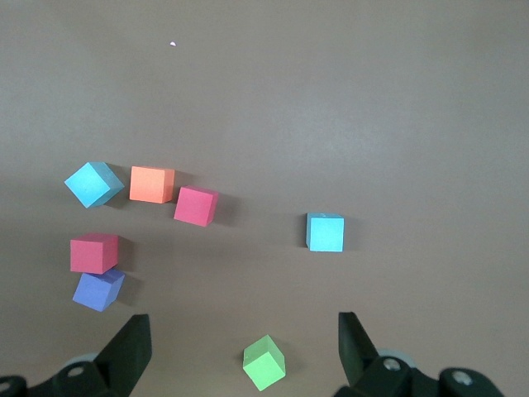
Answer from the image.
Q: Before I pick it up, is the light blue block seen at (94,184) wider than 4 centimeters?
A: Yes.
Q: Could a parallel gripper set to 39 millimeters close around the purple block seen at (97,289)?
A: No.
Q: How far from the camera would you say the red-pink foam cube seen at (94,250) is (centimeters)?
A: Approx. 57.6 centimeters.
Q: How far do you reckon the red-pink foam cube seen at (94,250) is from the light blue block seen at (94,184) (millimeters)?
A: Approx. 120 millimeters.
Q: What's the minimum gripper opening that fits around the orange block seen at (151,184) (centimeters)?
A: Approx. 7.3 centimeters.
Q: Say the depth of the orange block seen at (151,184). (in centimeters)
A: Approx. 55.8 centimeters.
